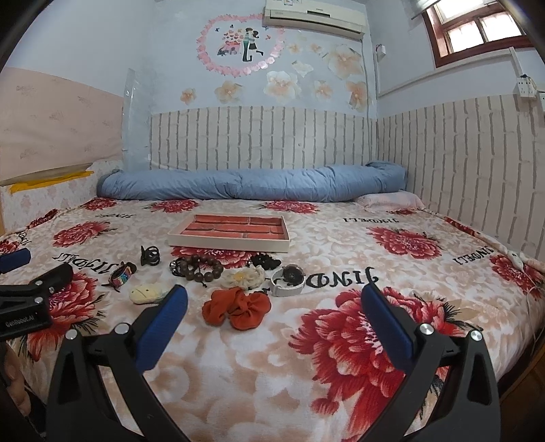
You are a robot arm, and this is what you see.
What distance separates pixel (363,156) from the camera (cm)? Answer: 152.2 cm.
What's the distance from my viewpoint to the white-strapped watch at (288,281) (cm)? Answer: 40.4 cm.
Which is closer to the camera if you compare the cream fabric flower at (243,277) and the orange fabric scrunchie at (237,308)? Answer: The orange fabric scrunchie.
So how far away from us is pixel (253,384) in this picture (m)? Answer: 0.175 m.
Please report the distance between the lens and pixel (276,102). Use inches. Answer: 54.0 in.
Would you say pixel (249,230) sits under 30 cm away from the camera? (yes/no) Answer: No.
